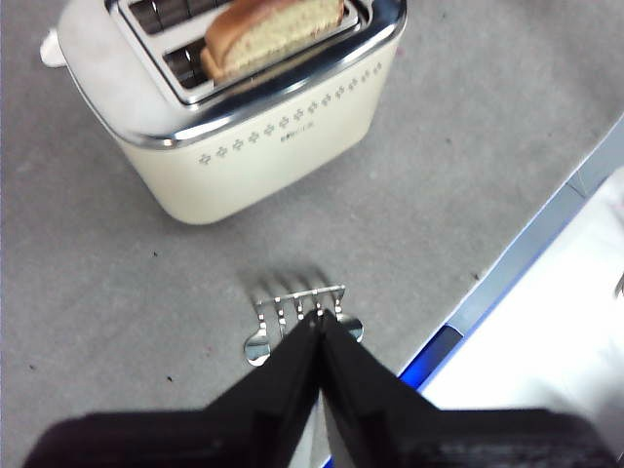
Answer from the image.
closer to camera: the toaster at (235, 108) or the spot at pixel (409, 53)?
the toaster at (235, 108)
Distance from camera: which is greater, the spot at pixel (500, 46) or the spot at pixel (596, 383)?
the spot at pixel (500, 46)
Depth of the spot at pixel (345, 146) from the viewer?
474 mm
Work out how far the spot at pixel (204, 102) is from the camera's viewpoint.
296 mm
Is it the spot at pixel (351, 117) or the spot at pixel (558, 151) that's closer to the camera?
the spot at pixel (351, 117)
